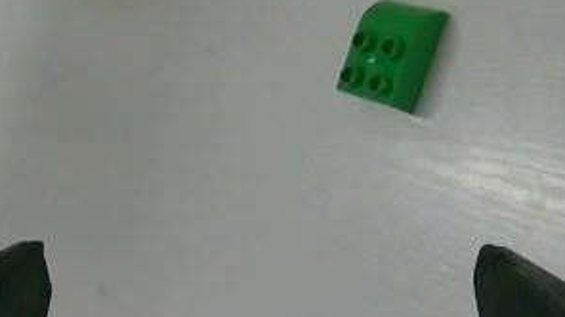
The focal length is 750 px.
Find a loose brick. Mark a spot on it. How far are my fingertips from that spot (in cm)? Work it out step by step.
Where the fingertips would meet: pixel (258, 264), depth: about 14.9 cm
Loose brick: pixel (390, 56), depth: about 31.5 cm
Forward = object depth - fingertip depth = 31.5 - 14.9 = 16.6 cm
Right of the fingertips: about 4.9 cm
Down from the fingertips: about -6.6 cm
Total distance = sqrt(forward^2 + right^2 + down^2) = sqrt(16.6^2 + 4.9^2 + (-6.6)^2) = 18.5 cm
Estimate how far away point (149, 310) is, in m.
0.426
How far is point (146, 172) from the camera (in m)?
0.447
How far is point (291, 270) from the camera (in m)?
0.363
